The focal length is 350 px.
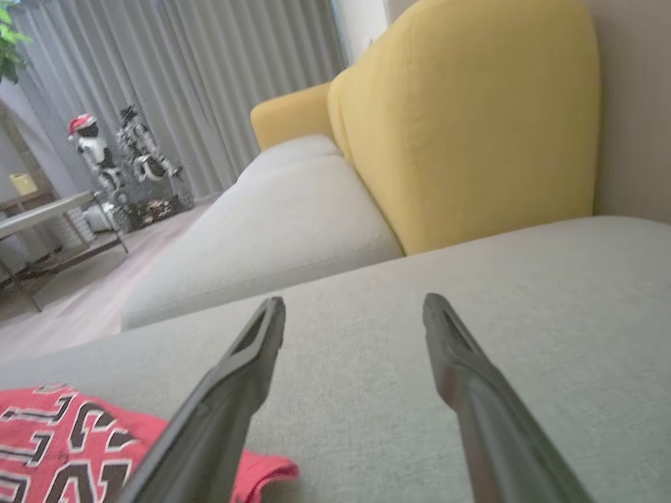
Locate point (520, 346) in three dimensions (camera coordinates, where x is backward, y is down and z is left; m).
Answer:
(-0.248, 0.072, -0.139)

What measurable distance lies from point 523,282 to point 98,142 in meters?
3.929

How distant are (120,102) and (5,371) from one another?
12.175 ft

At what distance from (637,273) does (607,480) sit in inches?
8.51

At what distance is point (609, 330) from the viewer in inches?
9.43

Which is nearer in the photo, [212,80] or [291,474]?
[291,474]

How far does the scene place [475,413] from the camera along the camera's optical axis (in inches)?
2.69

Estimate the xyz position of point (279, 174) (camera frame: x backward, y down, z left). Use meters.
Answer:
(-1.355, -0.293, 0.211)

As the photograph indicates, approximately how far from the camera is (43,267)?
2.480m

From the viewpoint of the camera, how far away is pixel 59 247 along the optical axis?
3096 mm

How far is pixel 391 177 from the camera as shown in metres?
0.606

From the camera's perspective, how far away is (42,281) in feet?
7.324

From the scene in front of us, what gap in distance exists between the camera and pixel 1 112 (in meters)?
2.754

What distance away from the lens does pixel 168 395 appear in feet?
0.988

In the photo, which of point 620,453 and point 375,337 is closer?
point 620,453

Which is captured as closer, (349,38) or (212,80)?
(349,38)

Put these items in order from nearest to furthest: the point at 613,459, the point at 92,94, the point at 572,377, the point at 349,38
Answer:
1. the point at 613,459
2. the point at 572,377
3. the point at 349,38
4. the point at 92,94

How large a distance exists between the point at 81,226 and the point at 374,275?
3.496 metres

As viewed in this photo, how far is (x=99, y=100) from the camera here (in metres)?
3.414

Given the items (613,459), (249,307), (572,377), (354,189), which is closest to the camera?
(613,459)

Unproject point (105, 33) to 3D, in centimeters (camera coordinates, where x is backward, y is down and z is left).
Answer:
(-322.5, -195.1, 205.6)

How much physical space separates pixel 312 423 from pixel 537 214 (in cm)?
48.3

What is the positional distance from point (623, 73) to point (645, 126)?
8.3 centimetres
